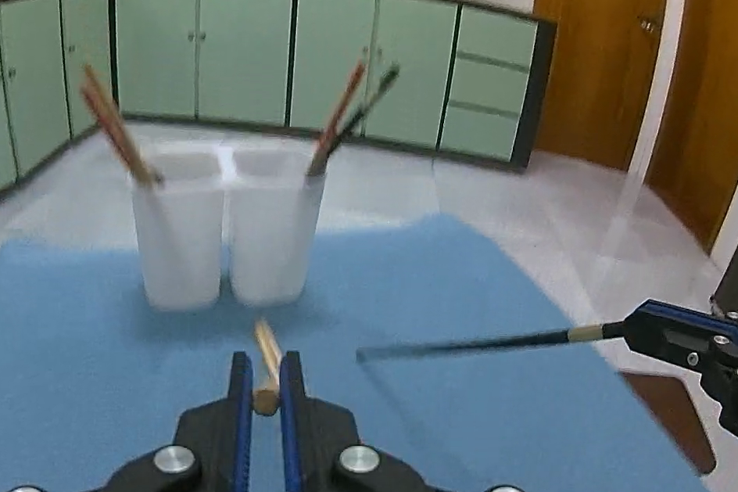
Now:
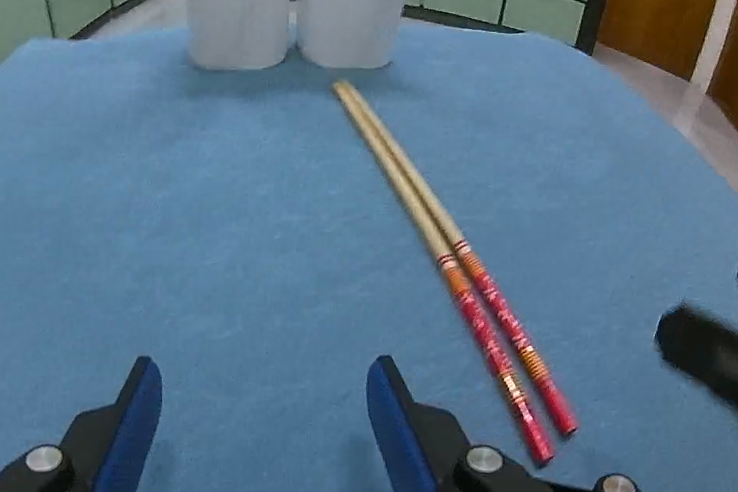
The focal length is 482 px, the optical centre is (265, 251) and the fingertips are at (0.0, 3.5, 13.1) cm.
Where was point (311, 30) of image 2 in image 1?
[238, 276]
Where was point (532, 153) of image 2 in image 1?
[424, 363]
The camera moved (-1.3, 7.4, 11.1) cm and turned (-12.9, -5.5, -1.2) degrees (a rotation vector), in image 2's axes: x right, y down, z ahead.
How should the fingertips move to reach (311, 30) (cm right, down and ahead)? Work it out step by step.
Match in image 1: (238, 276)
Lens distortion: too large to triangulate
Estimated depth ≈ 29.2 cm
Right of the camera ≈ 3.0 cm
Down from the camera ≈ -14.5 cm
Offset = (right, down, depth) - fingertips = (3.0, -14.5, 29.2) - (0.0, 3.5, 13.1) = (3.0, -18.0, 16.1) cm
Would the fingertips close on that exact spot? no
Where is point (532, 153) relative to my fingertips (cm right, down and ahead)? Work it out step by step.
Match in image 1: (424, 363)
Lens distortion: too large to triangulate
Estimated depth ≈ 24.1 cm
Right of the camera ≈ 15.3 cm
Down from the camera ≈ -5.6 cm
Offset = (right, down, depth) - fingertips = (15.3, -5.6, 24.1) - (0.0, 3.5, 13.1) = (15.3, -9.1, 11.0) cm
Would the fingertips close on that exact spot? no
